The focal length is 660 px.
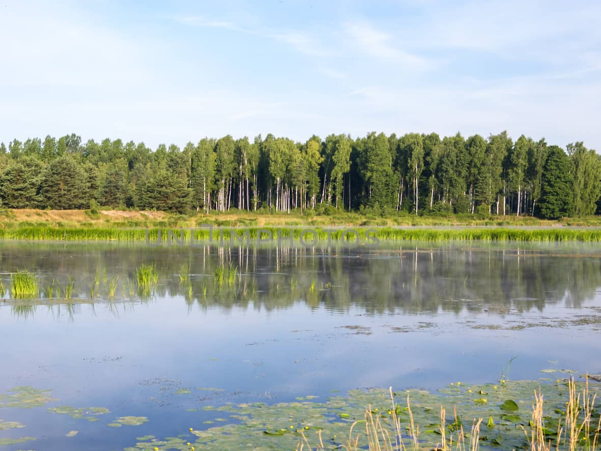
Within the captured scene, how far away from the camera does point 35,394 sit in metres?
8.22

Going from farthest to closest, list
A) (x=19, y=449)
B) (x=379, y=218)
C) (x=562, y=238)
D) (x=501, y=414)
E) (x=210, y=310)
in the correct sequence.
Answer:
(x=379, y=218) → (x=562, y=238) → (x=210, y=310) → (x=501, y=414) → (x=19, y=449)

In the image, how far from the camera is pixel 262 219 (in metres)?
75.6

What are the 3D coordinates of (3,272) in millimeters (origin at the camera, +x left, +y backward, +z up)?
(9734, -21034, -1542)

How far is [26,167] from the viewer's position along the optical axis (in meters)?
68.8

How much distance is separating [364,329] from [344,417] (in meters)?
5.71

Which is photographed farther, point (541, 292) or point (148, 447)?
point (541, 292)

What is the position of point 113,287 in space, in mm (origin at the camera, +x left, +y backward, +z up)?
(5080, -17590, -1692)

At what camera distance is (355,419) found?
24.0ft

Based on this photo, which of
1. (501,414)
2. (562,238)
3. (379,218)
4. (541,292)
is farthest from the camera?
(379,218)

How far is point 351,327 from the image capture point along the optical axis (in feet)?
43.2

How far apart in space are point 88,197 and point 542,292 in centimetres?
6160

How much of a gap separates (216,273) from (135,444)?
49.3ft

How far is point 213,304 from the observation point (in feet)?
51.3

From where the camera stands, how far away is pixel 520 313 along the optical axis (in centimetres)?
1522

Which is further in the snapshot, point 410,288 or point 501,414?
point 410,288

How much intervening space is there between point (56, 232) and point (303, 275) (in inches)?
1019

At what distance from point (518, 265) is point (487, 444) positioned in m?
21.0

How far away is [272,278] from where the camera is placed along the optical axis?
21.2 metres

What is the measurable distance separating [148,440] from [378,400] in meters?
2.89

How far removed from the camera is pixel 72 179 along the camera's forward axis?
70089 mm

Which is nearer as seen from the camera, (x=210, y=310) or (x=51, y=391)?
(x=51, y=391)

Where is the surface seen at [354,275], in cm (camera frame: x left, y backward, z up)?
(-184, -2247, -169)
